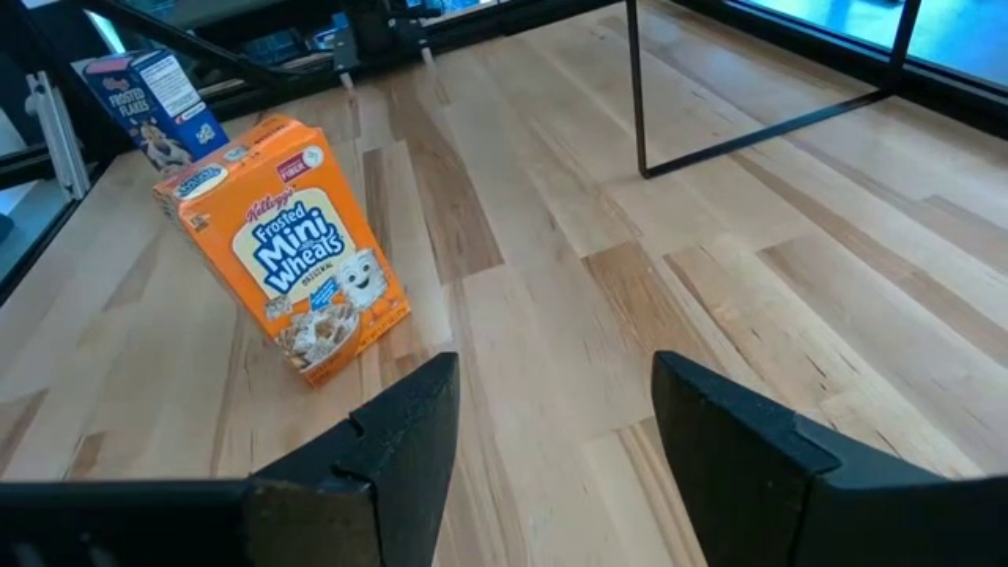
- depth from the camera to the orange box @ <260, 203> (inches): 9.1
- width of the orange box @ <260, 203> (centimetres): 7.3
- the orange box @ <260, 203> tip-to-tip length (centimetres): 12.6
